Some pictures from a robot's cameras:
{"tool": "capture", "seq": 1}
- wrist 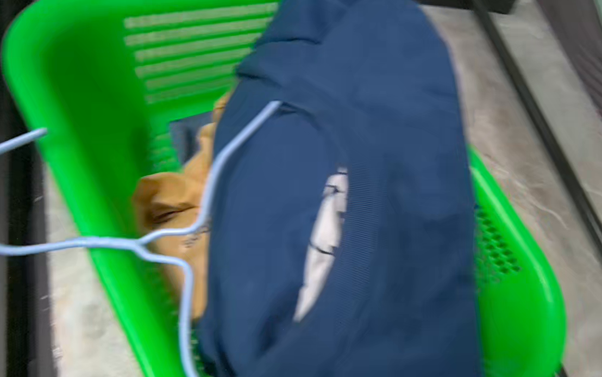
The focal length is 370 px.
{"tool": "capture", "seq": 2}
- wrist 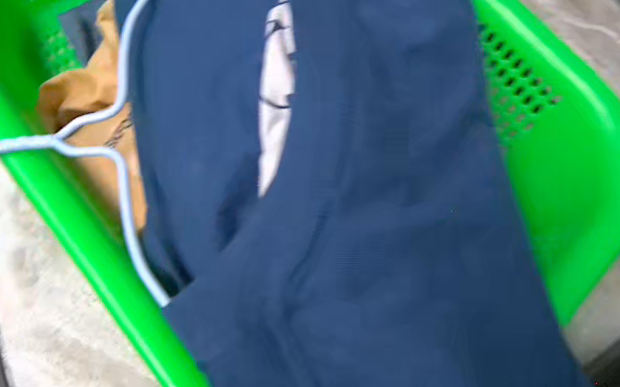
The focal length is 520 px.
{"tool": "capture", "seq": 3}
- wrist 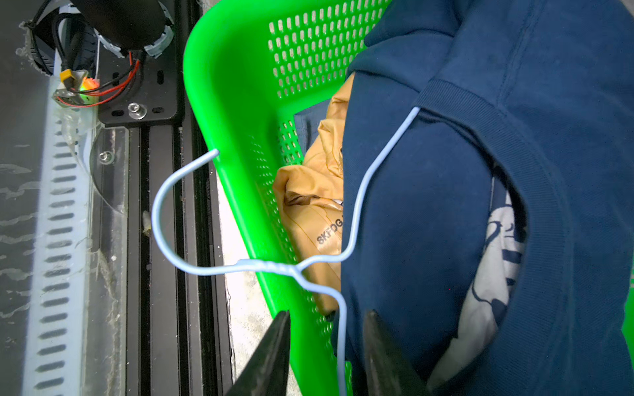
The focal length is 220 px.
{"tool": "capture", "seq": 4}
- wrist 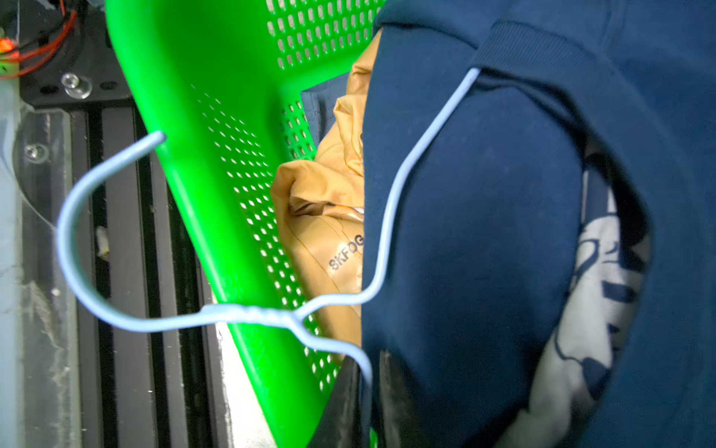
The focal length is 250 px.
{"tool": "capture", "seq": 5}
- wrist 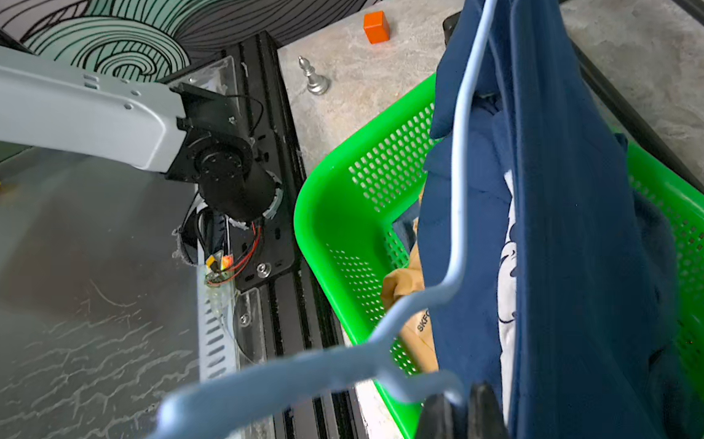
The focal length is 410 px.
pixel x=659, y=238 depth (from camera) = 27.1 centimetres.
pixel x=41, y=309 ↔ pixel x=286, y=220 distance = 30.9 centimetres.
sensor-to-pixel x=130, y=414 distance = 49.7 centimetres.
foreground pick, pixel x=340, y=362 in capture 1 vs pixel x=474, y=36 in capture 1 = Pixel x=340, y=362 in capture 1.
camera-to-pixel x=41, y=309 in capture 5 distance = 60.7 centimetres.
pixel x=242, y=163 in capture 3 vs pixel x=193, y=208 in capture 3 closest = Pixel x=242, y=163 in capture 3.
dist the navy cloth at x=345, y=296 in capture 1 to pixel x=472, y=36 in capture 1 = 48.7 centimetres.
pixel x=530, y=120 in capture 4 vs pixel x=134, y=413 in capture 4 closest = Pixel x=530, y=120 in capture 4.
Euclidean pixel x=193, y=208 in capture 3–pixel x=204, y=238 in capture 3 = 2.9 centimetres.
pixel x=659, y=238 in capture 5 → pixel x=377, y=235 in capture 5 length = 27.6 centimetres.
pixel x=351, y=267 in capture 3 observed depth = 14.3 centimetres.
